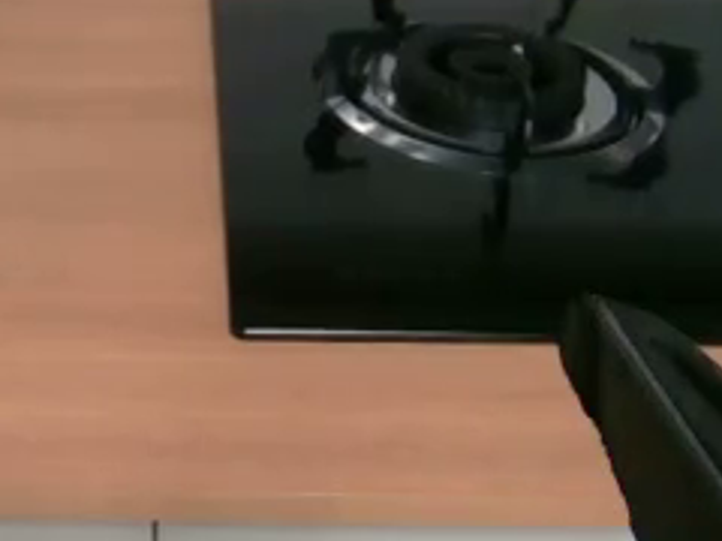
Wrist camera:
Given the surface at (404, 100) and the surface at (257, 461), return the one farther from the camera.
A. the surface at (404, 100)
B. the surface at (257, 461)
A
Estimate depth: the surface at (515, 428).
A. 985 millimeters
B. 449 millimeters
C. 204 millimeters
B
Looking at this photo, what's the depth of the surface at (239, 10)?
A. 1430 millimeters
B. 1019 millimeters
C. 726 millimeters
C
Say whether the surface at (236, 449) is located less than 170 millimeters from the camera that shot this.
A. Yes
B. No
B
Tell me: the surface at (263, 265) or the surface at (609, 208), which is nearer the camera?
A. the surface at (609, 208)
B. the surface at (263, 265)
B
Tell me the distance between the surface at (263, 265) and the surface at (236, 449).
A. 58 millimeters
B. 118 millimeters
B
